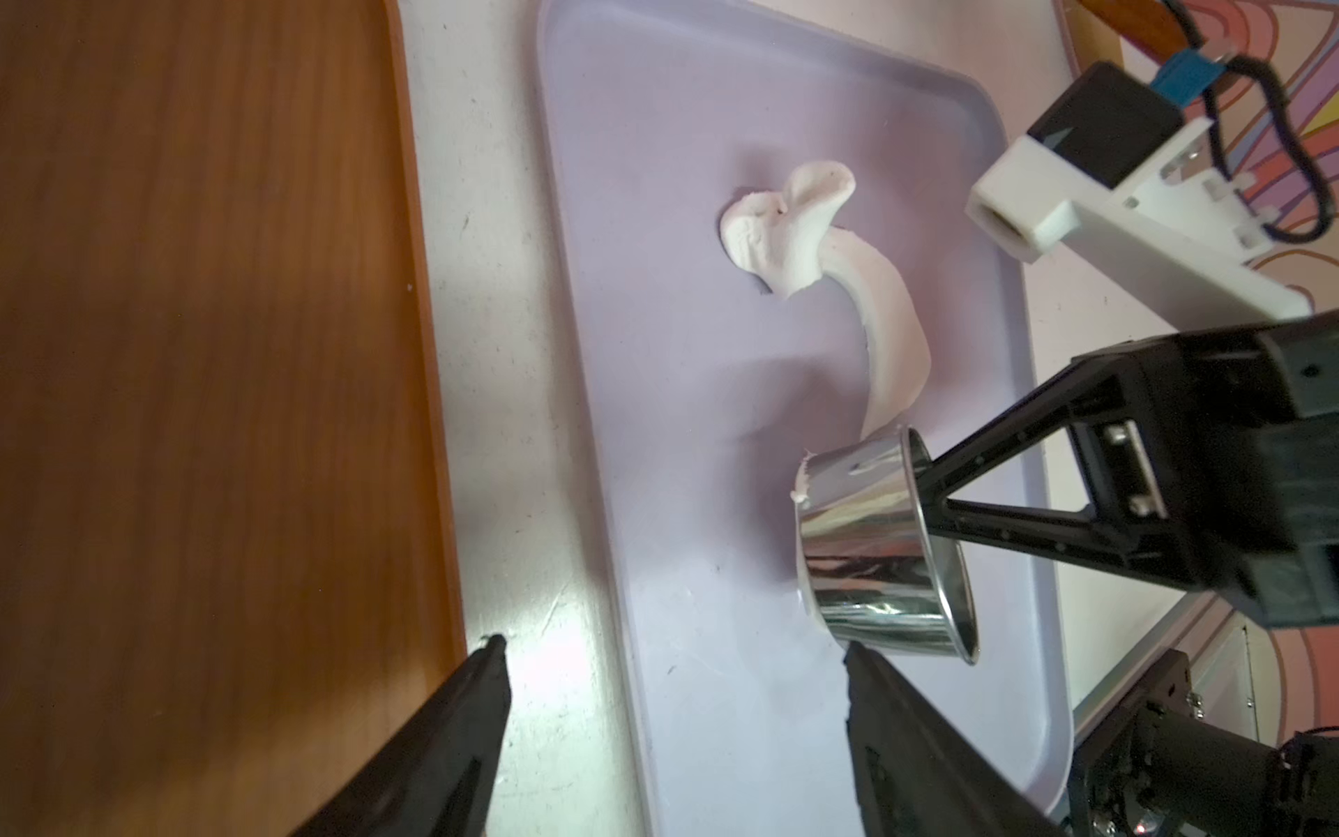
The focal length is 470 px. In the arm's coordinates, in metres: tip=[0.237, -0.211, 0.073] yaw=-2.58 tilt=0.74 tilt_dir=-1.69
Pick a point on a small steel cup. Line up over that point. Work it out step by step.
Small steel cup: at (886, 588)
Where the gripper would land: (575, 597)
Gap right in the picture: about 0.080 m
Gap up in the picture: about 0.004 m
Picture right, in the arm's axes = (cos(yaw), sin(yaw)) = (cos(-2.58), sin(-2.58)) = (-0.846, -0.533)
Picture up, in the arm's axes = (-sin(yaw), cos(yaw)) = (0.533, -0.846)
Move = gap right * picture right + gap up * picture up = 0.080 * (-0.846, -0.533) + 0.004 * (0.533, -0.846) = (-0.066, -0.046) m
Goal = tip + move = (0.237, -0.211) + (-0.066, -0.046) = (0.171, -0.257) m
Distance to move = sqrt((-0.066)^2 + (-0.046)^2) = 0.080 m
Lined up before moving (within 0.02 m)? 0.080 >= 0.02, so no
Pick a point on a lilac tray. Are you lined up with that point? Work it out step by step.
Lilac tray: at (694, 94)
Where the gripper would land: (575, 597)
Gap right in the picture: about 0.042 m
Gap up in the picture: about 0.168 m
Picture right, in the arm's axes = (cos(yaw), sin(yaw)) = (cos(-2.58), sin(-2.58)) = (-0.846, -0.533)
Picture up, in the arm's axes = (-sin(yaw), cos(yaw)) = (0.533, -0.846)
Move = gap right * picture right + gap up * picture up = 0.042 * (-0.846, -0.533) + 0.168 * (0.533, -0.846) = (0.054, -0.165) m
Goal = tip + move = (0.237, -0.211) + (0.054, -0.165) = (0.291, -0.376) m
Distance to move = sqrt(0.054^2 + (-0.165)^2) = 0.174 m
Lined up (within 0.02 m)? 0.174 >= 0.02, so no
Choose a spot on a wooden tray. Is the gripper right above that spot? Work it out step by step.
Wooden tray: at (230, 597)
Where the gripper would land: (575, 597)
Gap right in the picture: about -0.082 m
Gap up in the picture: about 0.013 m
Picture right, in the arm's axes = (cos(yaw), sin(yaw)) = (cos(-2.58), sin(-2.58)) = (-0.846, -0.533)
Picture up, in the arm's axes = (-sin(yaw), cos(yaw)) = (0.533, -0.846)
Move = gap right * picture right + gap up * picture up = -0.082 * (-0.846, -0.533) + 0.013 * (0.533, -0.846) = (0.076, 0.033) m
Goal = tip + move = (0.237, -0.211) + (0.076, 0.033) = (0.313, -0.178) m
Distance to move = sqrt(0.076^2 + 0.033^2) = 0.083 m
Lined up (within 0.02 m)? 0.083 >= 0.02, so no
